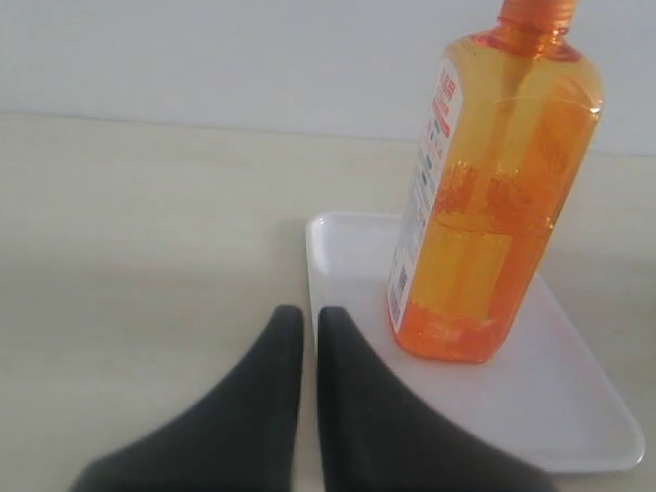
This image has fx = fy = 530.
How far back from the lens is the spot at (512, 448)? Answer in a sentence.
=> The camera sees the spot at (512, 448) at a depth of 12.9 inches.
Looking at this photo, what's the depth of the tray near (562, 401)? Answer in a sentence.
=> The tray near (562, 401) is at a depth of 14.2 inches.
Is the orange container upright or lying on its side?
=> The orange container is standing upright.
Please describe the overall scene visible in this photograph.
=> A translucent orange bottle with a white label stands on a shallow white tray, which rests on a pale, light-coloured surface. A plain, pale background is visible behind the surface. The dark fingers of a gripper extend into view from the bottom edge of the photograph.
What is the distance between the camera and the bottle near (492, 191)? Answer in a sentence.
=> The range from the camera to the bottle near (492, 191) is 11.6 inches.
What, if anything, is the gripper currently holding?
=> The gripper is not holding anything.
